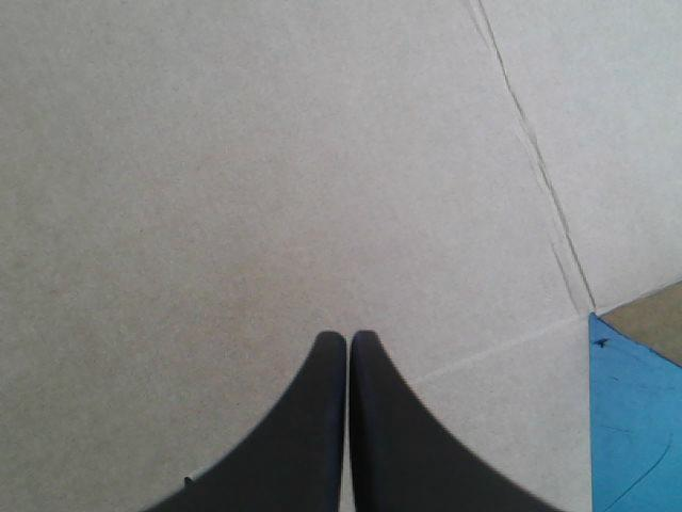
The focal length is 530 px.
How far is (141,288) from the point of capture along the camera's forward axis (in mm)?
215

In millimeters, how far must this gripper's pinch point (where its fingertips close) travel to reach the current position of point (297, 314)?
98

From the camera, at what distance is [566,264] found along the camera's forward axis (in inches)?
8.73

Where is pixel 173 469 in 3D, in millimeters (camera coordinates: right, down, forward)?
(-69, 99, 221)

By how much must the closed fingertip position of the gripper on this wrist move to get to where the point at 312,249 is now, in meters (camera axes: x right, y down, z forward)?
(-0.013, -0.025, 0.095)

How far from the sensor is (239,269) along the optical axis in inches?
8.51

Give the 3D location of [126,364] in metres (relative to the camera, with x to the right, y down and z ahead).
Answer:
(-0.087, 0.054, 0.217)

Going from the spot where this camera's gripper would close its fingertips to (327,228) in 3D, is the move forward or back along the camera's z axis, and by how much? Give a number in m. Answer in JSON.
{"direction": "forward", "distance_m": 0.094}

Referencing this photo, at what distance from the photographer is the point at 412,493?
0.204ft

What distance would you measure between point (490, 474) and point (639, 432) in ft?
0.671

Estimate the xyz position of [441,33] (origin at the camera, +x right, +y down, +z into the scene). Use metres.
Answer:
(0.041, -0.080, 0.213)

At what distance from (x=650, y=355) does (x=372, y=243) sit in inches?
5.10

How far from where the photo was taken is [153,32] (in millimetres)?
209

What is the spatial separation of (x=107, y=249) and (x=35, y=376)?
5.9 cm

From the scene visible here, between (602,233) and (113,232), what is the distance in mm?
201

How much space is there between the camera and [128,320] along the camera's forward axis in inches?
8.49

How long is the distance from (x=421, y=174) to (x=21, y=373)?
0.181 m

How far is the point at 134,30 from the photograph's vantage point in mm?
209

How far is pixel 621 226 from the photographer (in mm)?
222

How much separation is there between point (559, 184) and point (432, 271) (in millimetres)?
64

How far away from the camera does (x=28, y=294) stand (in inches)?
8.40

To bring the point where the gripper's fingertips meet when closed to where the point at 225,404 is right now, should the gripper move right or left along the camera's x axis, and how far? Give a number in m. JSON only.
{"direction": "left", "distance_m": 0.049}
